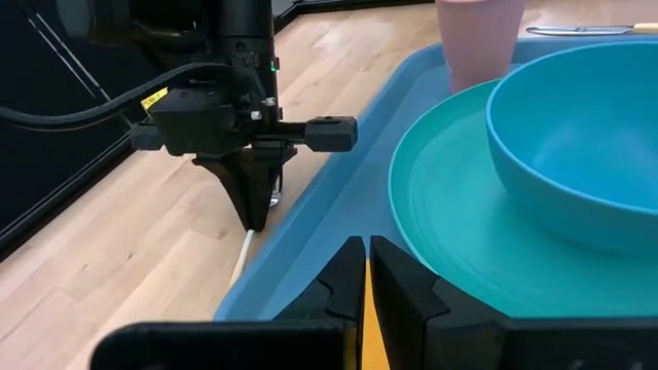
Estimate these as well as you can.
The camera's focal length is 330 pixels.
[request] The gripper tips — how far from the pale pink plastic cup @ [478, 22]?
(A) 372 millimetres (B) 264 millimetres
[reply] (B) 264 millimetres
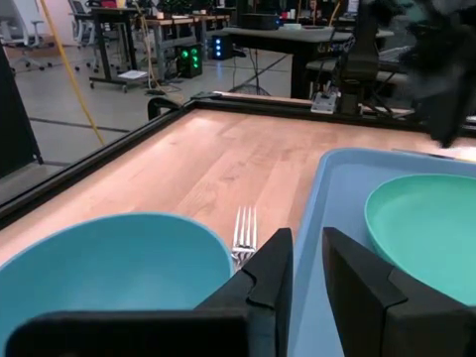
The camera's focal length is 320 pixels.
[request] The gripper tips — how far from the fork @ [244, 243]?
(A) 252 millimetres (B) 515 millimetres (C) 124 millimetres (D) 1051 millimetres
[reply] (A) 252 millimetres
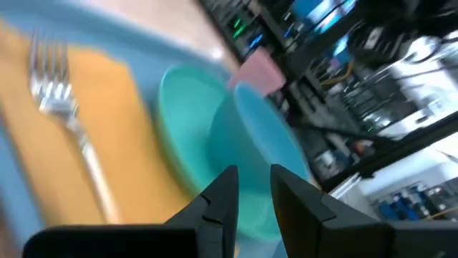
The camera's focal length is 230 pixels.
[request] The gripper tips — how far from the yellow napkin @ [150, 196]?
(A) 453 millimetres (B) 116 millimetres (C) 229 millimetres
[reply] (B) 116 millimetres
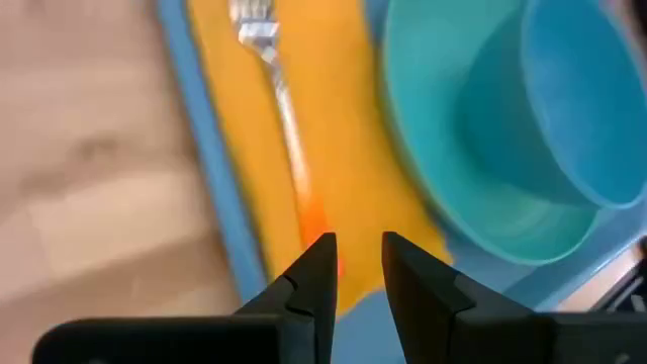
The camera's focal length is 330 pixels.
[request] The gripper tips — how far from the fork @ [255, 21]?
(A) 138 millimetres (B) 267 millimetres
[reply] (A) 138 millimetres
